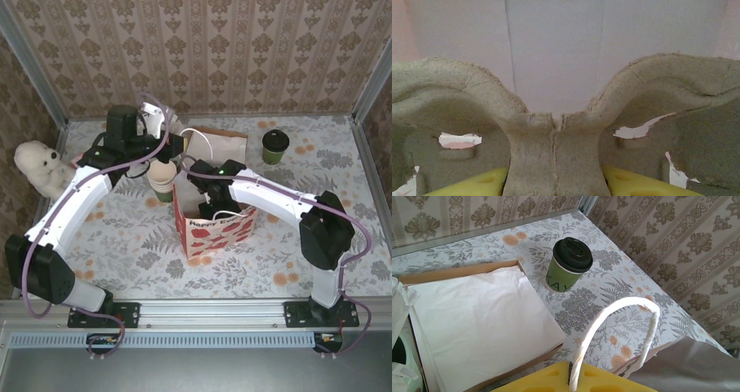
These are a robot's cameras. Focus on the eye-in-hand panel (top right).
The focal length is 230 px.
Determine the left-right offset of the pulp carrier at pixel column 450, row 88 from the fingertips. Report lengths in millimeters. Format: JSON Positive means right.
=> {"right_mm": -33}
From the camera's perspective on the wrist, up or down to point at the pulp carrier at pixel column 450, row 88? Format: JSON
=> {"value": "up"}
